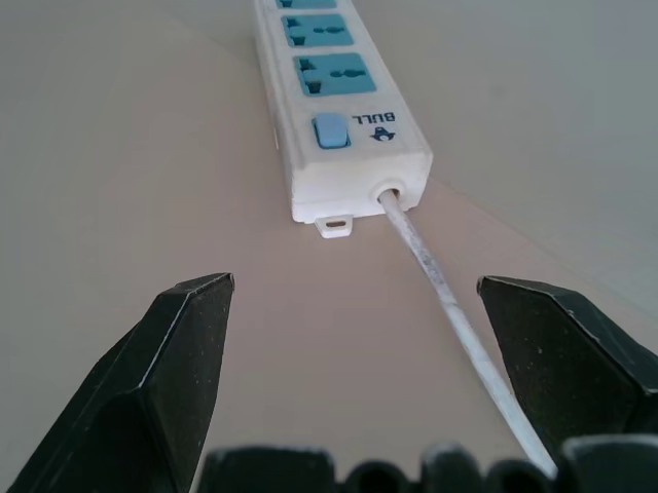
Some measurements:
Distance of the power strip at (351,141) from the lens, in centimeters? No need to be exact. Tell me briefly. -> Depth: 17 centimetres.
